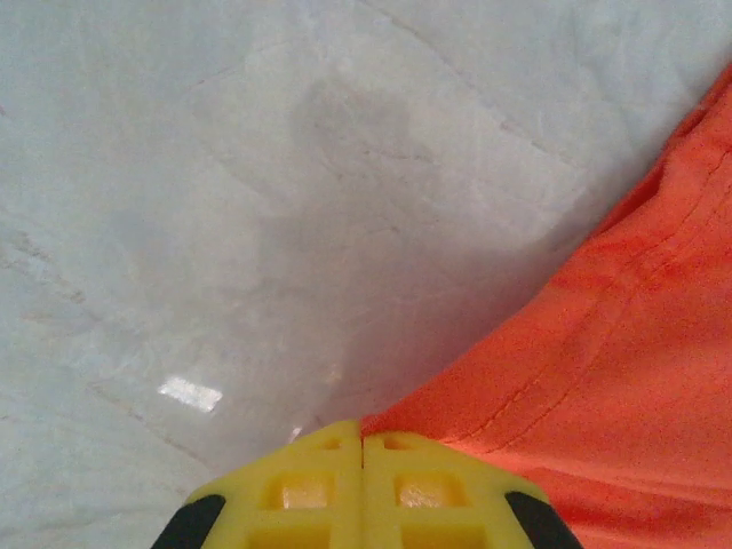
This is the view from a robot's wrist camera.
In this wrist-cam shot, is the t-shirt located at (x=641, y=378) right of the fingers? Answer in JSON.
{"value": true}
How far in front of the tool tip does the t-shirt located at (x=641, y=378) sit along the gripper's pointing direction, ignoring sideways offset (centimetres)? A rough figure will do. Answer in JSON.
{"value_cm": 3}
